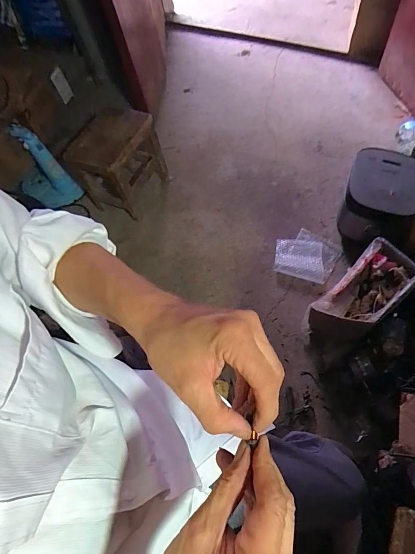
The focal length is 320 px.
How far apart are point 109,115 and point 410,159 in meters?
1.07

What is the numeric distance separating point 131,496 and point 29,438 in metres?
0.13

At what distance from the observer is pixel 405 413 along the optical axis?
2.289ft

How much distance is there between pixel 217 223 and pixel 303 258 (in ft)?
1.22

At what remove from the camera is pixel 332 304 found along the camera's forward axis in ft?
3.07

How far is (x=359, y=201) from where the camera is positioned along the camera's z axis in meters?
1.04

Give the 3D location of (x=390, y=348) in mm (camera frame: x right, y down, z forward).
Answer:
(544, 208, 850)

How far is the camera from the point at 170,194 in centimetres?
144.0

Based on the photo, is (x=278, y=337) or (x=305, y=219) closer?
(x=278, y=337)

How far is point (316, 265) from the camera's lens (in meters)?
1.13

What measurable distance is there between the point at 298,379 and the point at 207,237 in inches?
24.89

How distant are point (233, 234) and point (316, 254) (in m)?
0.33

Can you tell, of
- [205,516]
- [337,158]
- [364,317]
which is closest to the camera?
[205,516]

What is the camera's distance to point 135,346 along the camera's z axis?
0.63m

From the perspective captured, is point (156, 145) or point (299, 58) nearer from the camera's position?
point (156, 145)

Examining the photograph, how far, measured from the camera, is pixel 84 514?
284 millimetres

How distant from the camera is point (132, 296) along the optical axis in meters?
0.29

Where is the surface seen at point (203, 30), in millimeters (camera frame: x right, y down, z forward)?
(15, -1347, 1889)

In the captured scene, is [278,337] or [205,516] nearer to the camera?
[205,516]

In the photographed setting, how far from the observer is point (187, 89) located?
1699 mm

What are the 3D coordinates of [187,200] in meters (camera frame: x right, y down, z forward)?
(-0.058, -0.322, 1.432)

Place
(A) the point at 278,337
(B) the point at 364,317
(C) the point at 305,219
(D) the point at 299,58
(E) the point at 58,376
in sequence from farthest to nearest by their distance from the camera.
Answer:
(D) the point at 299,58, (C) the point at 305,219, (A) the point at 278,337, (B) the point at 364,317, (E) the point at 58,376

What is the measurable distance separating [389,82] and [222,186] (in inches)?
41.83
